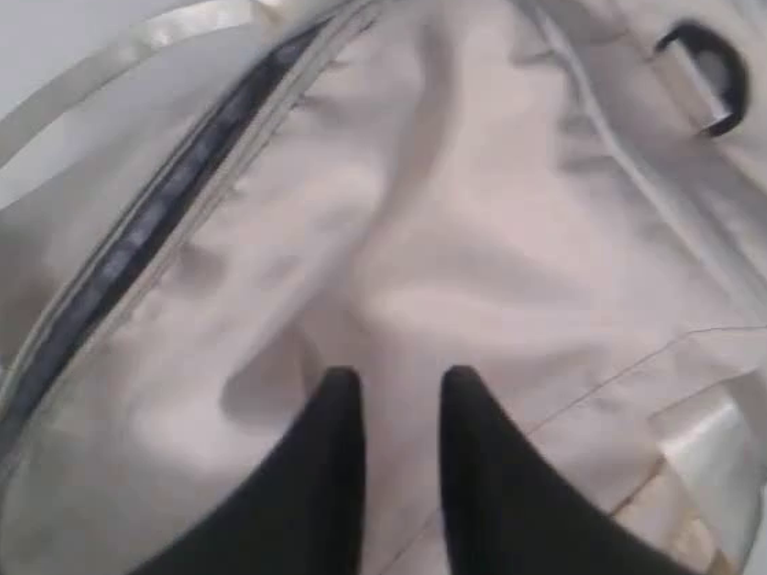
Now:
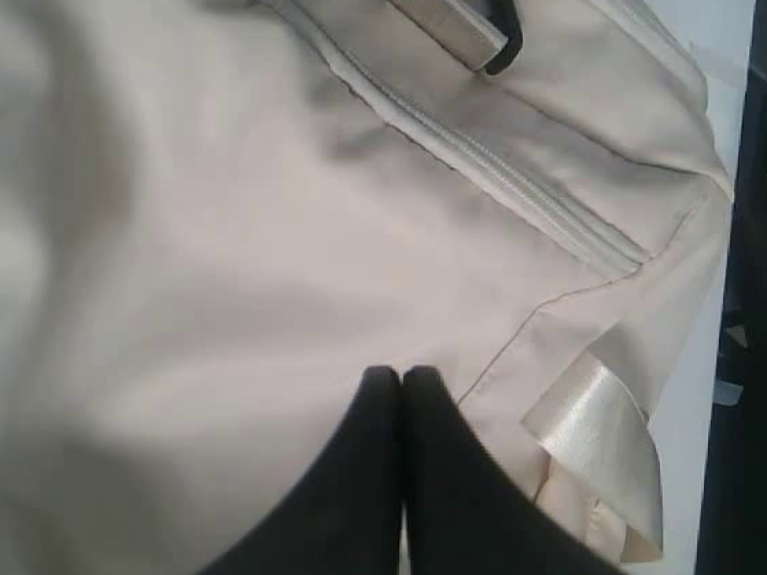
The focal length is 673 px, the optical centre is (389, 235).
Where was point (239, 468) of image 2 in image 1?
[423, 367]
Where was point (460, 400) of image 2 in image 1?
[602, 383]
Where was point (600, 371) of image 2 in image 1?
[726, 403]
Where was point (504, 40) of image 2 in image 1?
[726, 114]
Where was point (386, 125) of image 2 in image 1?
[608, 157]
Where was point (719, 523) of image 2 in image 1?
out of view
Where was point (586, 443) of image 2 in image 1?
[698, 458]
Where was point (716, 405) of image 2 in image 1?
out of view
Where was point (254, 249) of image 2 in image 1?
[482, 216]
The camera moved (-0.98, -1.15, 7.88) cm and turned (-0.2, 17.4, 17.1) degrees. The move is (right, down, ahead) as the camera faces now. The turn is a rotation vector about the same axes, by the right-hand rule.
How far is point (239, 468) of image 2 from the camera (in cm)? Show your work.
Match in image 1: (423, 367)
Lens distortion: small
With the camera's turn undone = (423, 367) rotated by (0.2, -17.4, -17.1) degrees = (257, 382)
Shift in y = 382 - 468 = -86 px
Pixels from centre = 382 - 235 = 147 px
Depth = (focal length × move down - pixels from centre × move ahead) / shift = (673 × (-1.15) - 147 × 7.88) / (-86) = (-773.95 - 1158.36) / (-86) = -1932.31 / (-86) = 22.5 cm
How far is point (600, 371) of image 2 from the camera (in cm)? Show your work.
Match in image 1: (726, 403)
Lens distortion: small
With the camera's turn undone = (726, 403) rotated by (0.2, -17.4, -17.1) degrees = (530, 316)
Shift in x = 530 - 600 = -70 px
Pixels from centre = 530 - 389 = 141 px
Depth = (focal length × move right - pixels from centre × move ahead) / shift = (673 × (-0.98) - 141 × 7.88) / (-70) = (-659.54 - 1111.08) / (-70) = -1770.62 / (-70) = 25.3 cm
